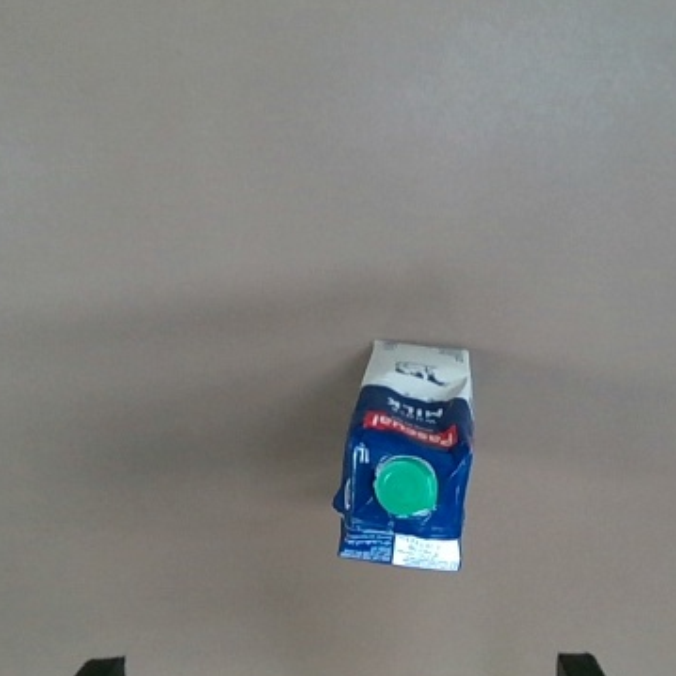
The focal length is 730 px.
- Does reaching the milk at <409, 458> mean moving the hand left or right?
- Right.
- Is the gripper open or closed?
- It is open.
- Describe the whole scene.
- A blue and white Pascual milk carton with a green cap sits on a plain grey-brown surface, with its label upside down to the camera. Soft shadows spread out on either side of it. Two dark gripper fingertips show at the bottom edge of the photo, and nothing is between them.
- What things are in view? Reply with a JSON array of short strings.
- ["carton", "plain grey-brown surface", "two dark gripper fingertips"]
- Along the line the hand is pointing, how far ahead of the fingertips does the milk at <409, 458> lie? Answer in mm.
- 231 mm.
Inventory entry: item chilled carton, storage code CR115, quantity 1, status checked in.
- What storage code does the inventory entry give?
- The storage code given is CR115.
